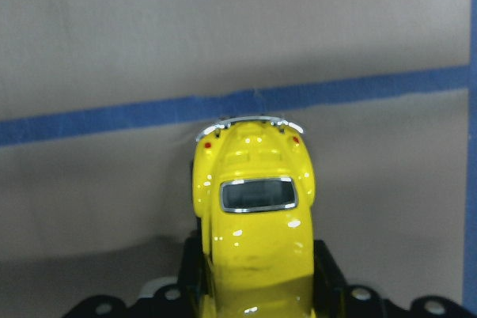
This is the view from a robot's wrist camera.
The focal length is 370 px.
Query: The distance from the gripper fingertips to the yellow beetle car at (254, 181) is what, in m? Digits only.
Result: 0.047
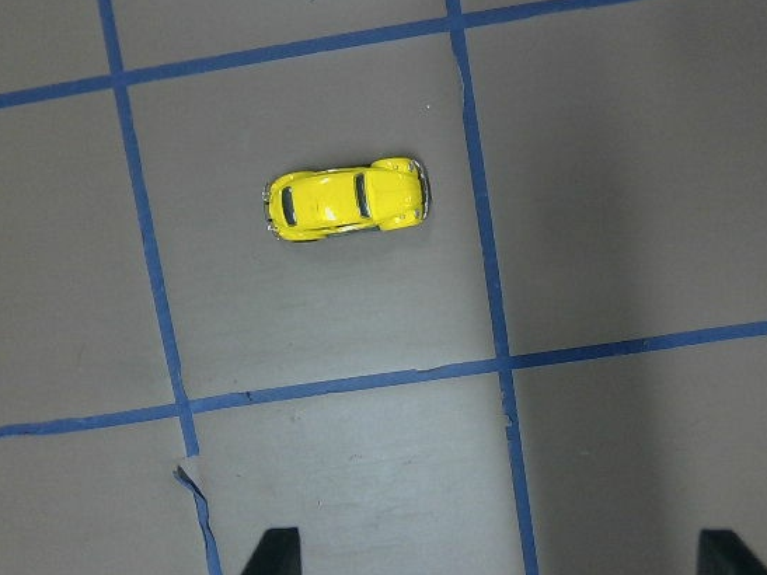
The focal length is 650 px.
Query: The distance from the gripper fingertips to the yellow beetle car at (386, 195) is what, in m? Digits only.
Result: 0.306
